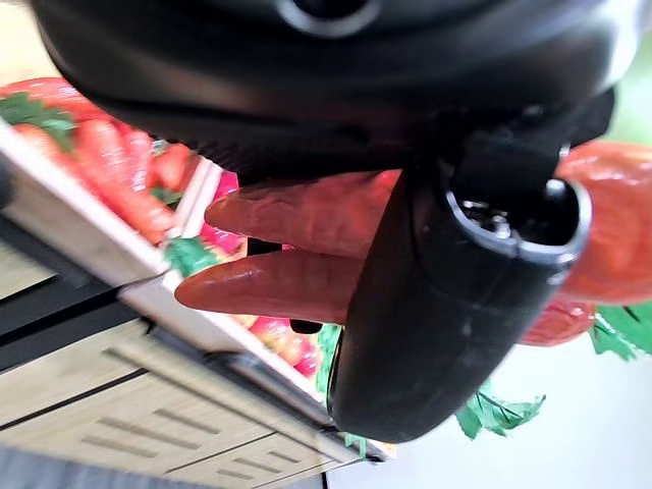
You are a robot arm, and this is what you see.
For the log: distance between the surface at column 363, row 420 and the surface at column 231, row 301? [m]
My estimate is 0.058 metres.

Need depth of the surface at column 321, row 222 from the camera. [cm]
Somewhere near 9.0 centimetres.

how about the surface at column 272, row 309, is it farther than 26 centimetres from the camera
no

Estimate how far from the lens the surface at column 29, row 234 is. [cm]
The surface at column 29, row 234 sits about 26.1 centimetres away.

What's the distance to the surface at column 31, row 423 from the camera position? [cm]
The depth is 50.6 centimetres.

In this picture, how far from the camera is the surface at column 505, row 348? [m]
Its depth is about 0.064 metres.

